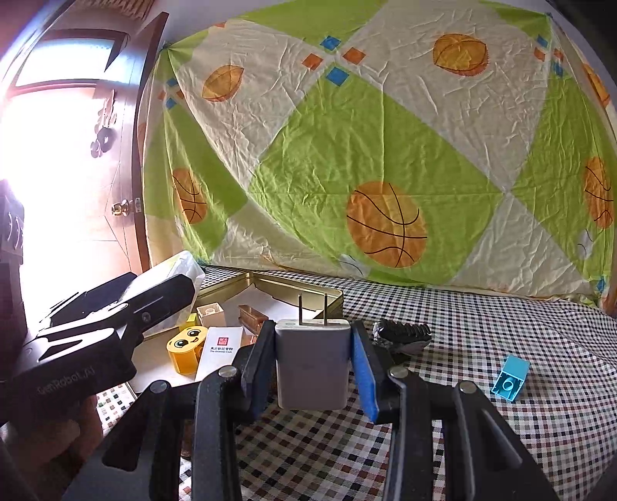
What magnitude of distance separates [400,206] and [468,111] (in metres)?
0.241

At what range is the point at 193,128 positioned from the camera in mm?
523

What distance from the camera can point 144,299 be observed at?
0.307ft

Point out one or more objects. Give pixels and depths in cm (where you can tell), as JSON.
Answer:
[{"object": "grey two-prong charger", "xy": [313, 364], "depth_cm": 10.3}, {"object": "open doorway", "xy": [58, 174]}, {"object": "checked tablecloth", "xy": [501, 339], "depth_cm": 25.1}, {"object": "checked cloth", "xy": [501, 320], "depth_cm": 29.4}, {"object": "blue plastic brick", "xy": [510, 379]}]

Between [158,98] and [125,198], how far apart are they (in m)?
0.379

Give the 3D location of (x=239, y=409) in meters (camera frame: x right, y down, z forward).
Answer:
(-0.023, 0.045, 0.062)

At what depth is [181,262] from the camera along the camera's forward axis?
136mm

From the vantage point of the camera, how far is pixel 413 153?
1.178 feet

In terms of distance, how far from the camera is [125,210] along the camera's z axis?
655 millimetres

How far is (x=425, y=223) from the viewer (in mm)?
387

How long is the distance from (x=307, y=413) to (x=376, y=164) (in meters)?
0.396

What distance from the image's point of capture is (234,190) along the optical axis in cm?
53.6

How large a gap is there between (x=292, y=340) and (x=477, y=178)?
1.384ft

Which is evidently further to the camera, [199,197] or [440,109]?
[199,197]

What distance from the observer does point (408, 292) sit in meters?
0.436

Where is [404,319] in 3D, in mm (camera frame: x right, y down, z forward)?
(146, 85, 344)

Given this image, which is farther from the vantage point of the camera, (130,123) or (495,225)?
(130,123)

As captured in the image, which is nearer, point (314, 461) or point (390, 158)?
point (314, 461)
